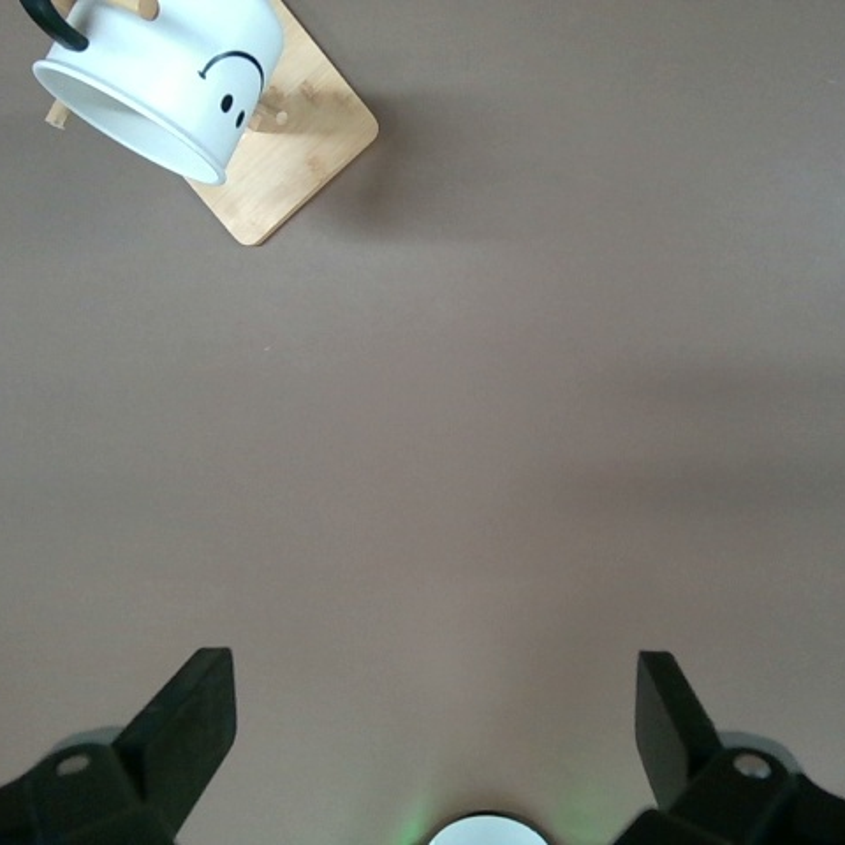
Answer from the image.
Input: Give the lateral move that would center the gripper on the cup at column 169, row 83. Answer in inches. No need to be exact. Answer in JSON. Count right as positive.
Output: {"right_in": -5}
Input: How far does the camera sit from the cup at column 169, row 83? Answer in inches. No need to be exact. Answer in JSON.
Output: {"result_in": 12}
